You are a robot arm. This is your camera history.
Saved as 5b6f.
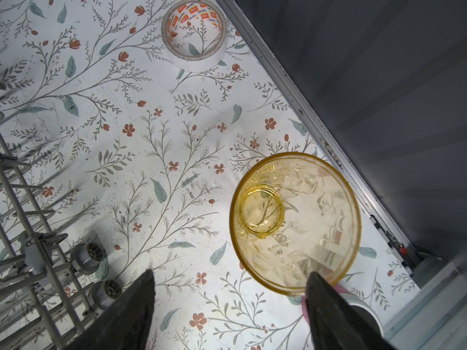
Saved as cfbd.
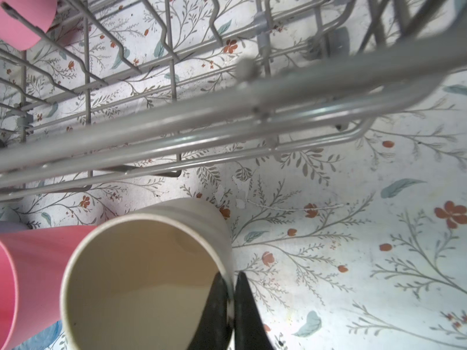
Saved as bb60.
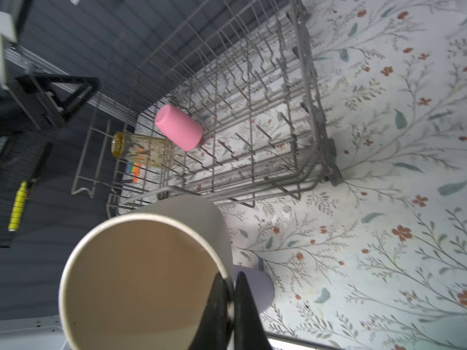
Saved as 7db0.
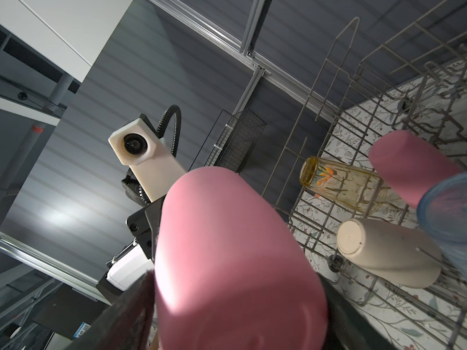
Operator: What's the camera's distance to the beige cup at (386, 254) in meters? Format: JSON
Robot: {"result_m": 0.25}
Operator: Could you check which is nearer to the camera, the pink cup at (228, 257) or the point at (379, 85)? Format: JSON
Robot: {"result": "pink cup at (228, 257)"}
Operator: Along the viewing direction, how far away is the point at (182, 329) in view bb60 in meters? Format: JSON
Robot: {"result_m": 0.12}
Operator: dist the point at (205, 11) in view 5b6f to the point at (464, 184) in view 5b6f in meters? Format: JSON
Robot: {"result_m": 0.36}
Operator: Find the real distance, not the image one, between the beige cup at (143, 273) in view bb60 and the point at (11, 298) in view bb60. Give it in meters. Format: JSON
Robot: {"result_m": 0.78}
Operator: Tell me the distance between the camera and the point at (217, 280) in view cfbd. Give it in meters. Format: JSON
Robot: {"result_m": 0.08}
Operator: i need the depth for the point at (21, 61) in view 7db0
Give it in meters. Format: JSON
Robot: {"result_m": 1.95}
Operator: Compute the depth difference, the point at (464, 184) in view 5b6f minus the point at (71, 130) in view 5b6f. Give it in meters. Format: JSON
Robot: {"result_m": -0.07}
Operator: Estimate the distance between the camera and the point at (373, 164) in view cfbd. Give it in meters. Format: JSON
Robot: {"result_m": 0.16}
